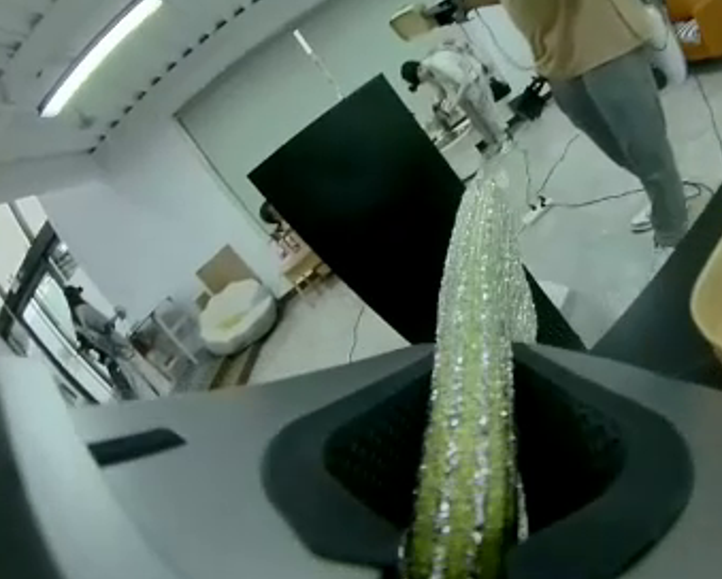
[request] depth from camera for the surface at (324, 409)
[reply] Seen from the camera, the surface at (324, 409) lies at a depth of 7.8 cm.
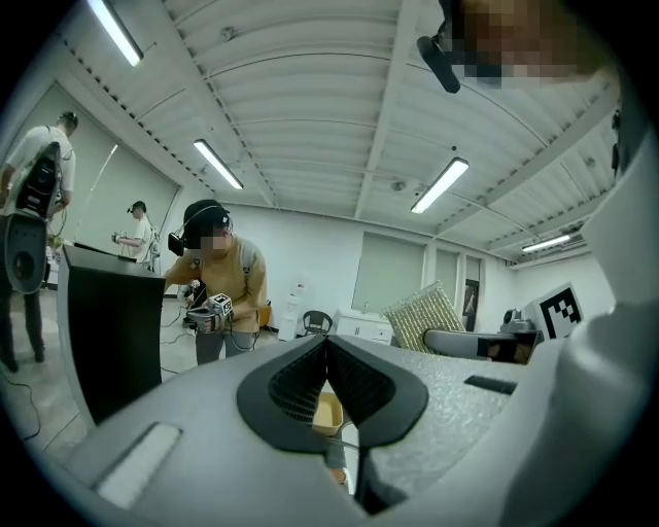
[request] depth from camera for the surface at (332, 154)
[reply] Seen from the camera, the surface at (332, 154) lies at a depth of 200.6 cm.
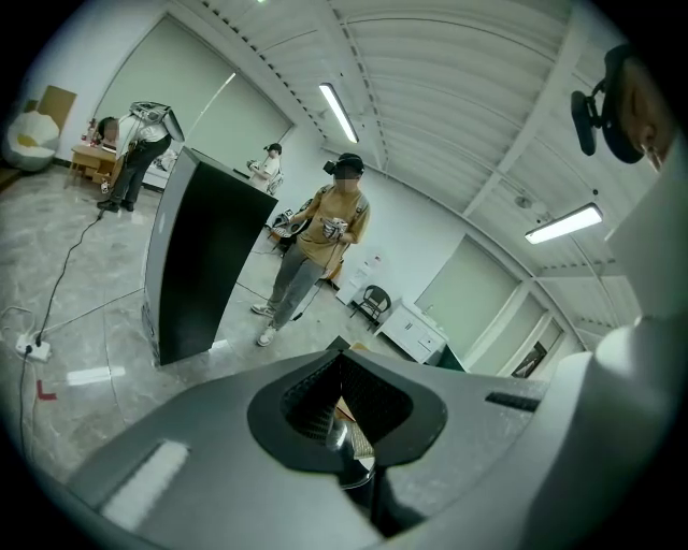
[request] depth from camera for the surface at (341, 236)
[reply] Seen from the camera, the surface at (341, 236) lies at a depth of 110.0 cm.
